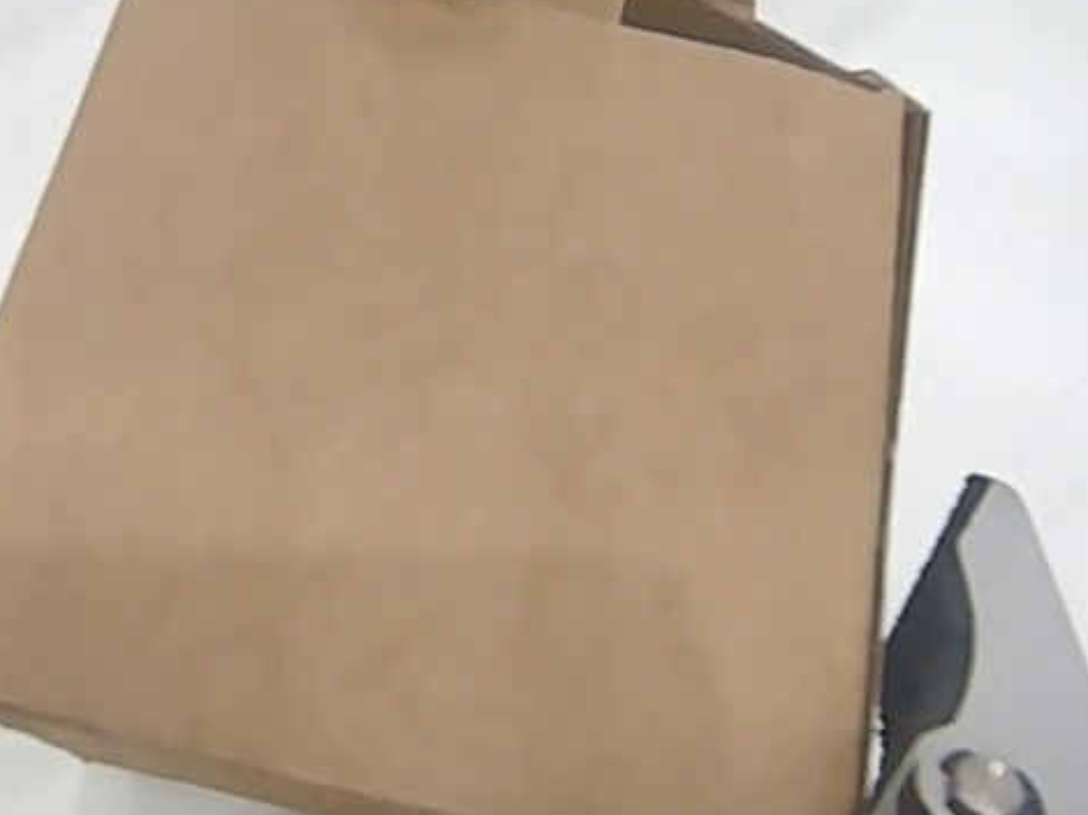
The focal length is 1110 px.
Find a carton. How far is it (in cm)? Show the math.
Position in the image: (461, 424)
Opposite edges: (32, 226), (897, 439)
Size in pixels = √((897 - 32)² + (439 - 226)²) = 891 px
Physical size ≈ 8.3 cm
Distance from the camera = focal length × physical size / size in pixels = 1110 × 8.3 / 891 = 10.3 cm
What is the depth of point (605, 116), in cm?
11.0
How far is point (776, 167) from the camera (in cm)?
10.9
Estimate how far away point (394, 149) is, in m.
0.107
